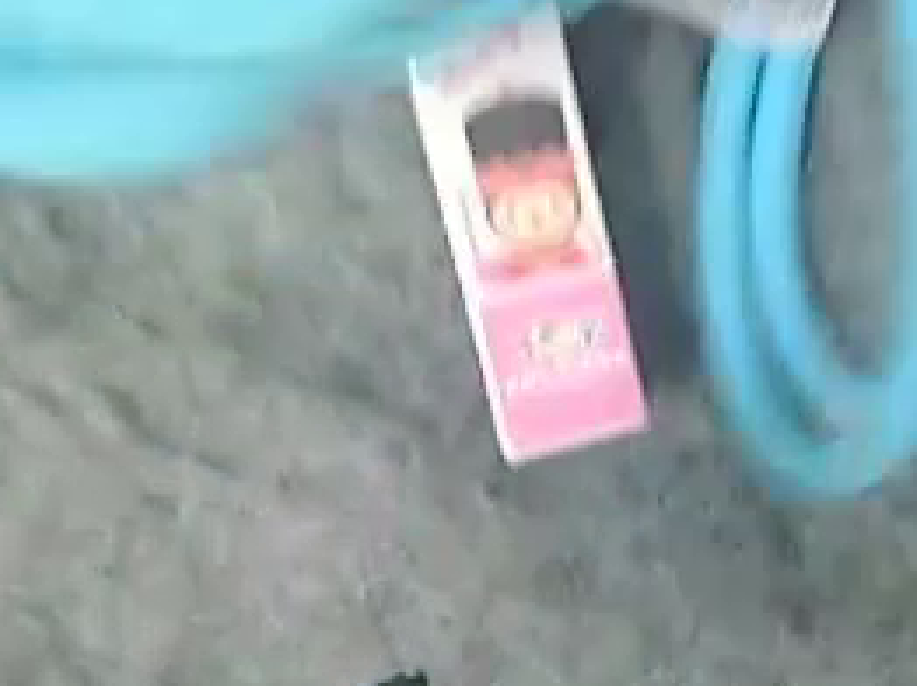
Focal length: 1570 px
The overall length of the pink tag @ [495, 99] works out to four centimetres.
